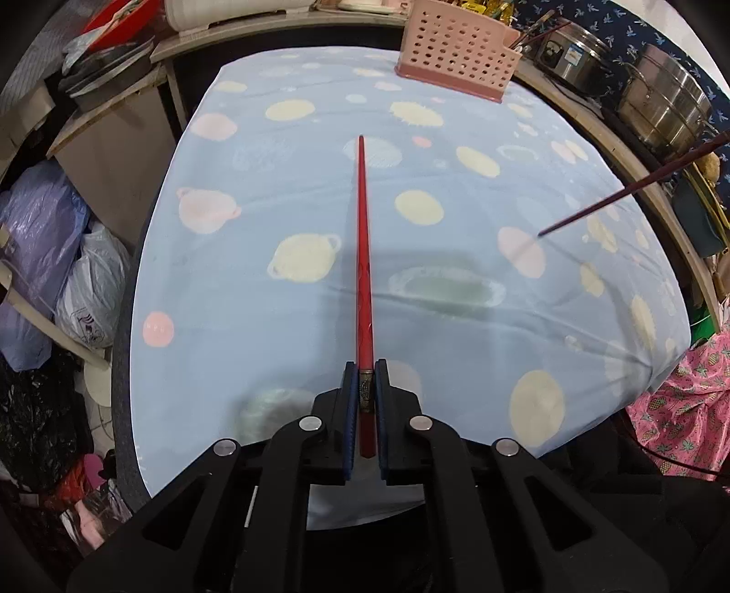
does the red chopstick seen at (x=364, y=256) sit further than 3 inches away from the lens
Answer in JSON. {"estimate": true}
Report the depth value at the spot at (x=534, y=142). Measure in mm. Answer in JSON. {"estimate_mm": 297}
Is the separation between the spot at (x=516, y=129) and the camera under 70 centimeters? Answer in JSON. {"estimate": true}
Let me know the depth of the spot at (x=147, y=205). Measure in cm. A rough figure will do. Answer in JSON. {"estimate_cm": 61}
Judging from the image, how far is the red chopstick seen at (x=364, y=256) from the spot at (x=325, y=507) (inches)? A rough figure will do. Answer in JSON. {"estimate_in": 5}
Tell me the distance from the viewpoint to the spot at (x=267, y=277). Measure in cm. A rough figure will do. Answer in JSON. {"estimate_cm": 15}
